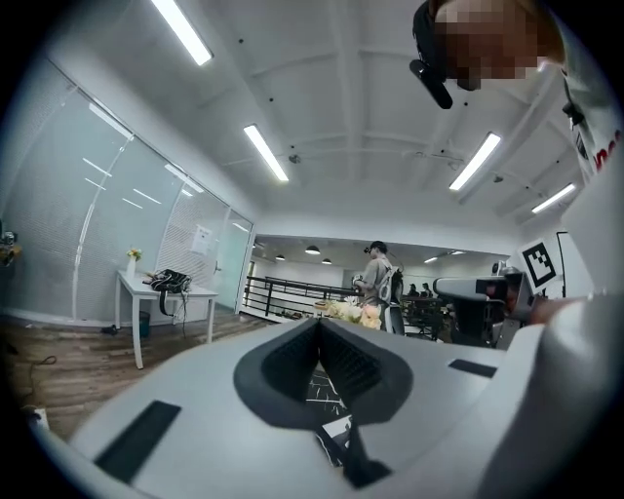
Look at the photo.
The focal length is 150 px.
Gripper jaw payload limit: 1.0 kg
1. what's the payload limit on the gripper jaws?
1.0 kg
2. So which is further, the point at (434,249) or the point at (199,165)?
the point at (434,249)
3. Tell me if the point at (388,188) is beyond 2 metres from the camera. Reply YES or NO.
YES
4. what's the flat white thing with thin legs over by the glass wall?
It's a white table.
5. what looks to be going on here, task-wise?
It looks like people wearing head-mounted gear are operating or testing handheld grippers, but the exact task isn't clear.
6. Which would the camera see as farther away: the point at (323,222) or the point at (259,147)?
the point at (323,222)
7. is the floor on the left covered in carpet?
No, it's a wood-plank style floor.
8. How far does the person at (375,274) lie from the point of view of this shot?
1.61 metres
